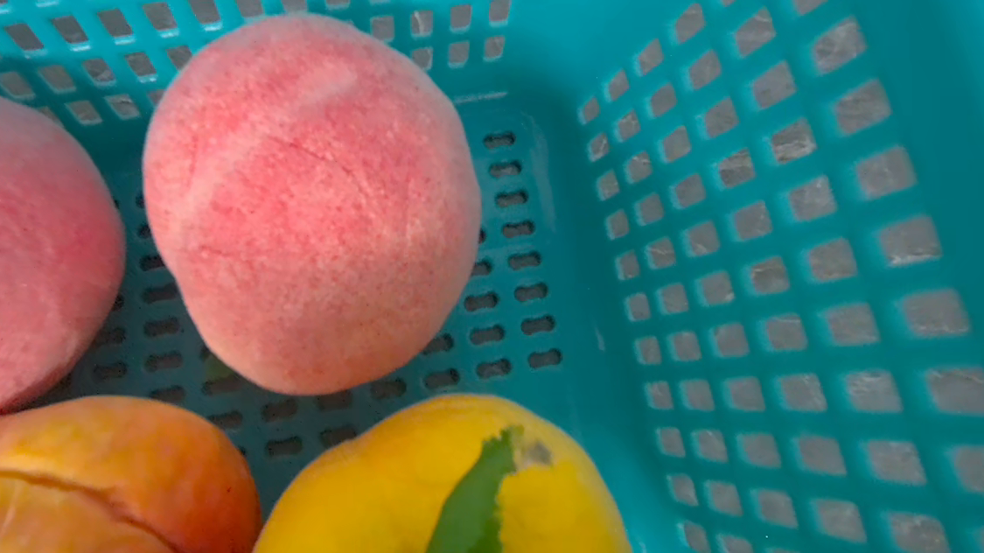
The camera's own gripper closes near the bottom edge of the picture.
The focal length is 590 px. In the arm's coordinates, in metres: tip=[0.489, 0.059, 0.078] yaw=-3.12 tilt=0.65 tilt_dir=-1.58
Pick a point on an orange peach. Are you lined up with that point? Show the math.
Orange peach: pixel (33, 549)
Going straight down, the gripper lands at: (422, 552)
Gap right in the image: about -0.065 m
Gap up in the image: about -0.001 m
Image right, in the arm's axes = (cos(yaw), sin(yaw)) = (cos(-3.12), sin(-3.12)) = (-1.000, -0.022)
Image up, in the arm's axes = (-sin(yaw), cos(yaw)) = (0.022, -1.000)
Move = gap right * image right + gap up * image up = -0.065 * (-1.000, -0.022) + (-0.001) * (0.022, -1.000) = (0.065, 0.002) m
New position = tip + move = (0.489, 0.059) + (0.065, 0.002) = (0.554, 0.061) m
Distance to move = sqrt(0.065^2 + 0.002^2) = 0.065 m
Lined up (within 0.02 m)? 0.065 >= 0.02, so no
